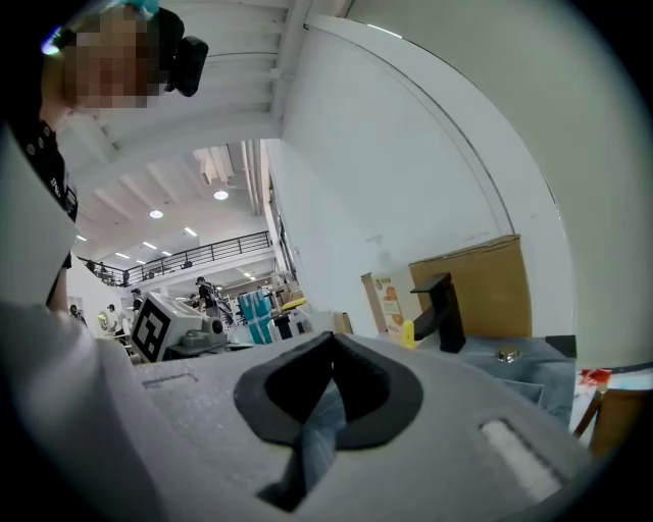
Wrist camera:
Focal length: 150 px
| the point at <434, 311> / the point at <250, 331> distance (cm) | 252.8 |
| depth reading for the point at <246, 196> (cm) | 525.2 |
| more distant: the point at <347, 160> or the point at <214, 163> | point at <214, 163> |
| the point at <259, 125> to the point at <338, 227> depth separation (cm) | 31.1 |
